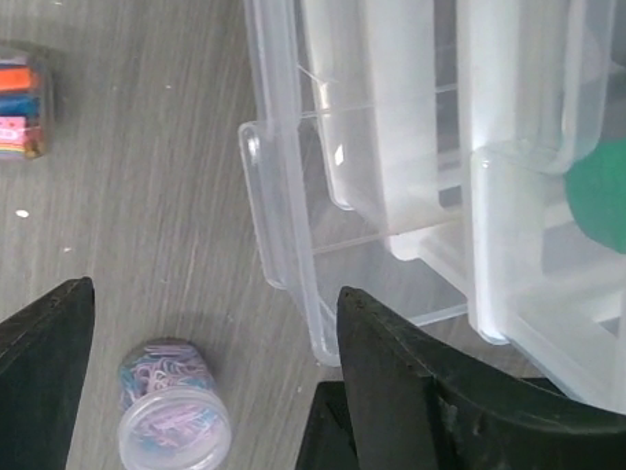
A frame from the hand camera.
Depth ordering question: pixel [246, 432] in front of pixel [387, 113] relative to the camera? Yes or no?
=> no
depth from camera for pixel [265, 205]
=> Its depth is about 32.6 cm.
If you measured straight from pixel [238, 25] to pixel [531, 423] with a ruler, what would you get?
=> Best guess: 25.3 cm.
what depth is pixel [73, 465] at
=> It's roughly 35.1 cm from the lens.
